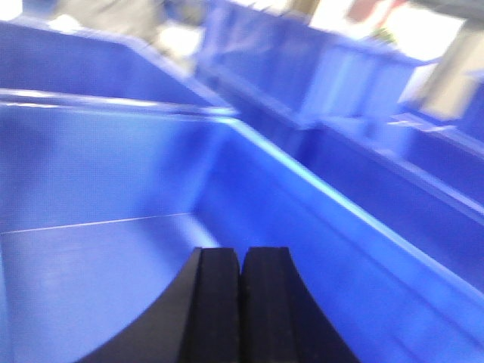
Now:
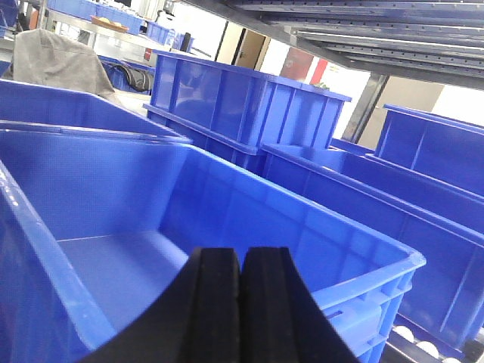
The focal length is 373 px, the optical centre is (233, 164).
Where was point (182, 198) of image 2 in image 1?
[219, 183]
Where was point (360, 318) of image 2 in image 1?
out of view
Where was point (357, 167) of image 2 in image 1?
[425, 145]
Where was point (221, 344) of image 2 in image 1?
on the gripper
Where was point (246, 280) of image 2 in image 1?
on the gripper
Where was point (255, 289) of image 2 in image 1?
on the gripper
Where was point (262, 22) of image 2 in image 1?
out of view
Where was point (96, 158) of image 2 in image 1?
[121, 136]
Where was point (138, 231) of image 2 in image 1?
[168, 214]
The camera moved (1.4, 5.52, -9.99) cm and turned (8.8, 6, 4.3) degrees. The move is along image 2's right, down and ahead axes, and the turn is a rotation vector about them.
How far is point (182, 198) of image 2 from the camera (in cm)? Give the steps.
Match in image 1: (219, 183)
Lens distortion: small
Corrected for the turn = (219, 183) rotated by (-8.8, -6, -4.3) degrees = (183, 244)
Parallax in y = 244 - 198 = 46 px
Pixels from centre = 244 - 164 = 80 px
Depth = (focal length × move down - pixels from centre × move ahead) / parallax = (373 × 5.52 - 80 × (-9.99)) / 46 = (2058.96 - (-799.2)) / 46 = 2858.16 / 46 = 62.1 cm
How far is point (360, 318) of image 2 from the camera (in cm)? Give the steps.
Match in image 1: out of view, so can't triangulate
Depth by eye ≈ 26.6 cm
